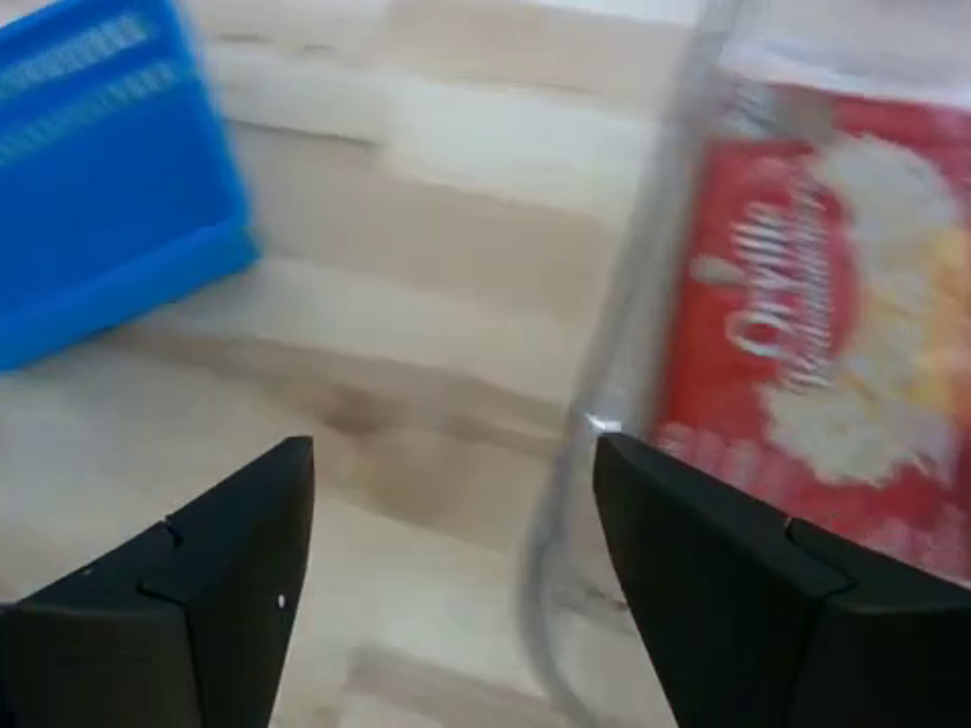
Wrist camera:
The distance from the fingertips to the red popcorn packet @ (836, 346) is 6.8 in.
